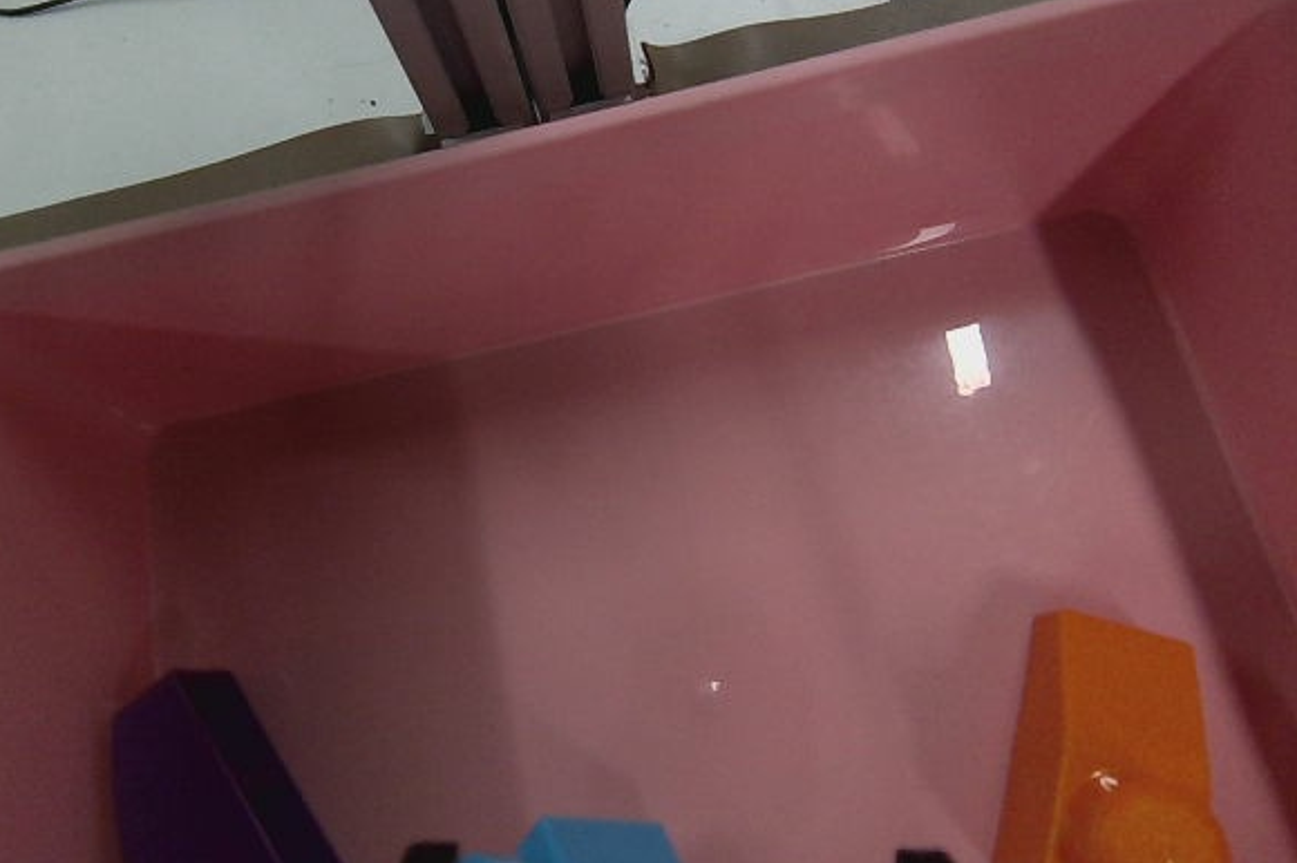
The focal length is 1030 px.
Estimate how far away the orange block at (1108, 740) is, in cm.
22.5
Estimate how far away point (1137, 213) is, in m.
0.296
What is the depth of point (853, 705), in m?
0.267
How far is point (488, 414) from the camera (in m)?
0.305
